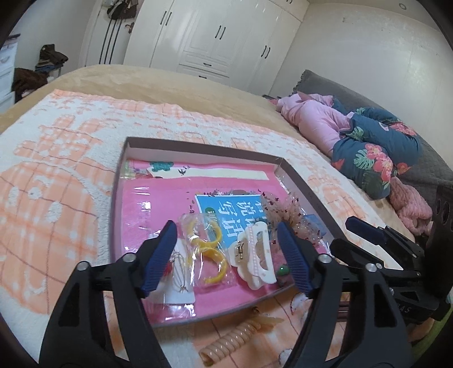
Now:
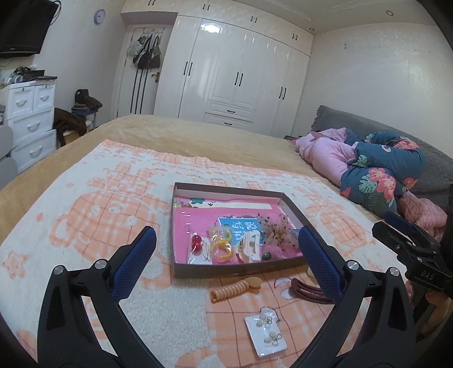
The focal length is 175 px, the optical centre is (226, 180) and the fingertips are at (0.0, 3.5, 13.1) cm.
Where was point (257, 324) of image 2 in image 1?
out of view
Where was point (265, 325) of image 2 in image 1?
out of view
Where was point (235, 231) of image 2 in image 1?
[225, 221]
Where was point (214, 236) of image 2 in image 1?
[193, 239]
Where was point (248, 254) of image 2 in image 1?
[256, 272]
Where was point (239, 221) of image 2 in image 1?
[229, 202]
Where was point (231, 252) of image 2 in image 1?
[224, 269]
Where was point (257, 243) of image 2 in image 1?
[267, 247]
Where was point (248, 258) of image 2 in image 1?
[255, 277]
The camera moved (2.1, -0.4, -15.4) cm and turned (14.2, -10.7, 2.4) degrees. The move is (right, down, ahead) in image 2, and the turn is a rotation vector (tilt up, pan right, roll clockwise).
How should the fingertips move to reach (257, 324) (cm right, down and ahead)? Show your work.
Match in image 1: out of view, so can't triangulate
Depth by eye ~ 16.2 cm
Right of the camera ~ 3.9 cm
Down from the camera ~ 18.3 cm
From the fingertips = (right, down, depth) - fingertips = (3.9, 18.3, 16.2) - (0.0, 3.5, 13.1) = (3.9, 14.8, 3.1) cm
If I closed now, would that point be between the fingertips? no
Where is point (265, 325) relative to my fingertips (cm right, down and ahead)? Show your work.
Match in image 1: out of view, so can't triangulate
Depth by eye ~ 16.0 cm
Right of the camera ~ 5.0 cm
Down from the camera ~ 18.5 cm
From the fingertips = (right, down, depth) - fingertips = (5.0, 18.5, 16.0) - (0.0, 3.5, 13.1) = (5.0, 15.0, 2.9) cm
If I closed now, would that point be between the fingertips? no
